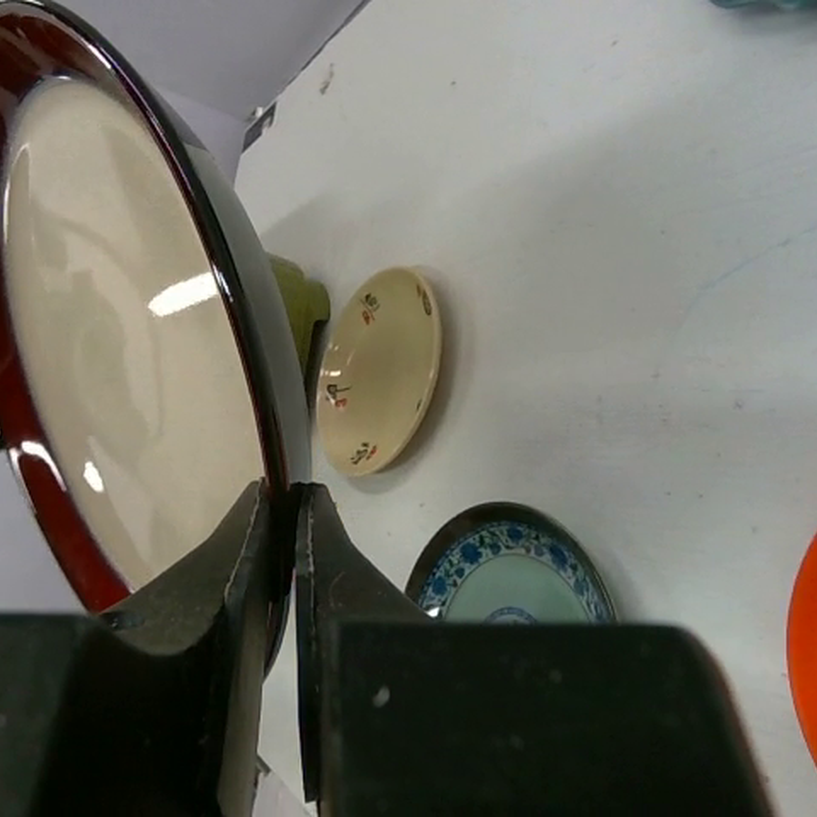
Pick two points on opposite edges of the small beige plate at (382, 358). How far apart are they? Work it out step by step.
True span ≈ 15.0 cm
Edges: (352, 476), (404, 268)
Apparent span = √((404 - 352)² + (476 - 268)²) = 214 px
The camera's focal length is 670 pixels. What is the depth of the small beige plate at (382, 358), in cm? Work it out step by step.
Distance from the camera = focal length · true span / apparent span = 670 · 15.0 / 214 = 47.0 cm
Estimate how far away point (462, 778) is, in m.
0.029
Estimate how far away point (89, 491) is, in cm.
25.7
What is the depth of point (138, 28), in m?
0.819
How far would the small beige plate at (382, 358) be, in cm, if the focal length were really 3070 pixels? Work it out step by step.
Distance from the camera = focal length · true span / apparent span = 3070 · 15.0 / 214 = 215.2 cm
